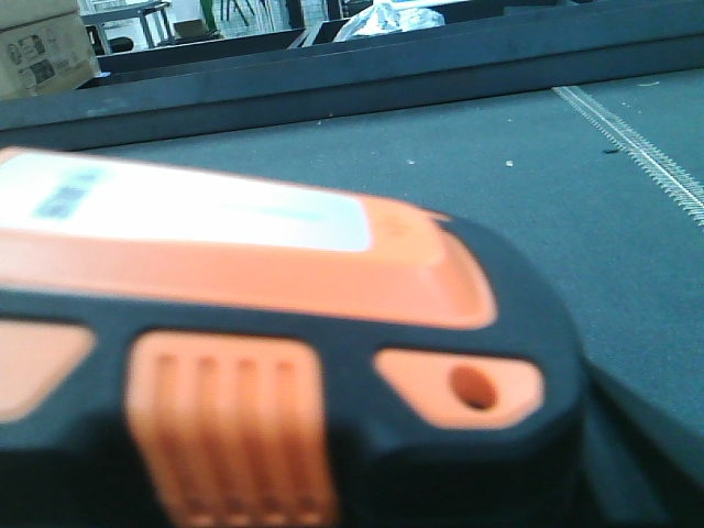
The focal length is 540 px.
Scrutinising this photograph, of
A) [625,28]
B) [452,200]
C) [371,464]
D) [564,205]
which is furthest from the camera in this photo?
[625,28]

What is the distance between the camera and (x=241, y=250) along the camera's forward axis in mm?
73

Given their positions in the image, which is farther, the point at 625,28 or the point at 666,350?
the point at 625,28

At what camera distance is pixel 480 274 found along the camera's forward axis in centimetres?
8.0

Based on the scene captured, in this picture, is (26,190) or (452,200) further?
(452,200)

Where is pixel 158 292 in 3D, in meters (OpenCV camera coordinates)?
(-0.022, 0.005, 0.065)

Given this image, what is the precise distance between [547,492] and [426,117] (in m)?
0.628

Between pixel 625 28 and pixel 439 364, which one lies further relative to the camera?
pixel 625 28

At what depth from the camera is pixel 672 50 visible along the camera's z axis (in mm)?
644

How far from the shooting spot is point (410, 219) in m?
0.092

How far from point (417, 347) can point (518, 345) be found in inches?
0.51

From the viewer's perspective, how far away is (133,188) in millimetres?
86

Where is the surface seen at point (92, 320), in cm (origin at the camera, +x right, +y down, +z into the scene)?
(-2.9, 0.8, 6.2)

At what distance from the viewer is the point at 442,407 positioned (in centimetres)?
6.1

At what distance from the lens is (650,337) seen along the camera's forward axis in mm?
291

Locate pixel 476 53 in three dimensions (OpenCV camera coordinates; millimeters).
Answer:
(155, -235, 661)

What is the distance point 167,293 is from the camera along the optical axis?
0.065 meters

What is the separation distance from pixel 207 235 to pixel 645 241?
0.364m

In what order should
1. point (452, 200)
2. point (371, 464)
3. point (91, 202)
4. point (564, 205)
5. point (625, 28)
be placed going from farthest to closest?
point (625, 28)
point (452, 200)
point (564, 205)
point (91, 202)
point (371, 464)

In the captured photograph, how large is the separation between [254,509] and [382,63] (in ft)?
2.186

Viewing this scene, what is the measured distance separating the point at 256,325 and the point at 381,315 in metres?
0.016

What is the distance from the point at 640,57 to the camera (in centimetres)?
65.2

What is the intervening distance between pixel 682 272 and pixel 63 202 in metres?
0.351
